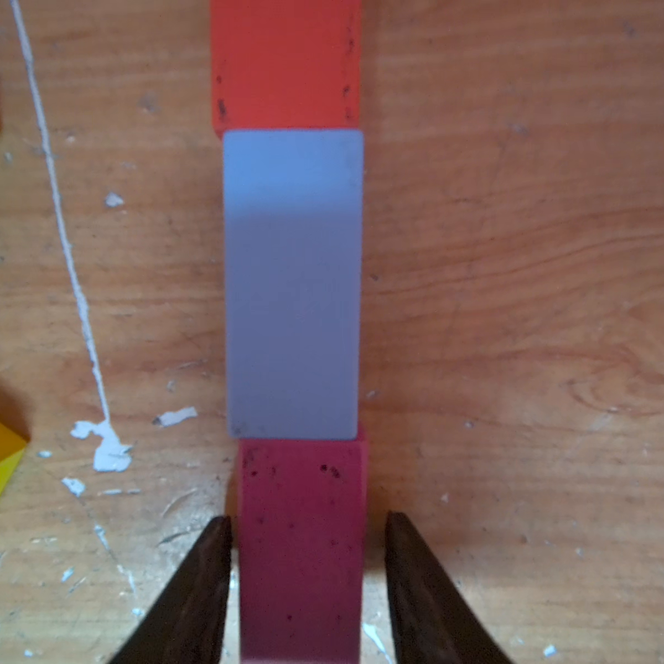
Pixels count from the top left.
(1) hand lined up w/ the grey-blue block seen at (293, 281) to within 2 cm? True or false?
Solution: False.
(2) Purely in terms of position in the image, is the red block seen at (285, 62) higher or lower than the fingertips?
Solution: In the image, the red block seen at (285, 62) appears higher than the fingertips.
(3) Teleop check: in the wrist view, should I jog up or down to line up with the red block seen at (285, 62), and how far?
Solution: Go 9.8 cm up.
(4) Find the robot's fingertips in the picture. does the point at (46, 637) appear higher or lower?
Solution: The point at (46, 637) is lower in the picture.
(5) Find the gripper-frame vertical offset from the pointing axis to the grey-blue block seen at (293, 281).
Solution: Move the gripper 6.0 cm up.
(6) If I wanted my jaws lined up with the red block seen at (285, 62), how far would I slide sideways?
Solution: About 0.6 cm left.
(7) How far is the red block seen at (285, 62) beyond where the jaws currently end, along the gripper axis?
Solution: 2.5 cm more.
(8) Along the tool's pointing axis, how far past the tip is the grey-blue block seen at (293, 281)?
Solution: Estimated 1.2 cm.
